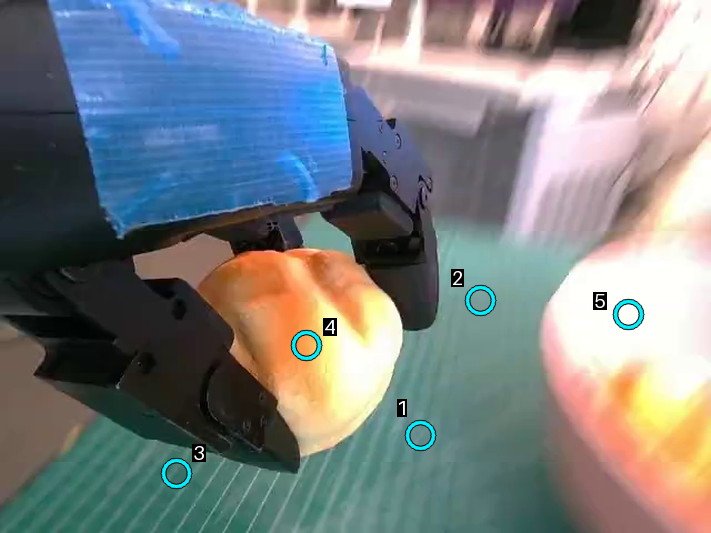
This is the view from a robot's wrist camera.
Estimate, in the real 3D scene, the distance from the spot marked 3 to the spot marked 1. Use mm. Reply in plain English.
128 mm
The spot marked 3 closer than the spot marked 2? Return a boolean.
True
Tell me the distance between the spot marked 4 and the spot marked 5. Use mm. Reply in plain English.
It comes to 193 mm.
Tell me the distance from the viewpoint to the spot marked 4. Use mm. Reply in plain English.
About 110 mm from the camera.
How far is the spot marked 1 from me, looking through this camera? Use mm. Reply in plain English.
The depth is 241 mm.
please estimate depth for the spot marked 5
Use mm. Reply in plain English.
Maybe 225 mm.
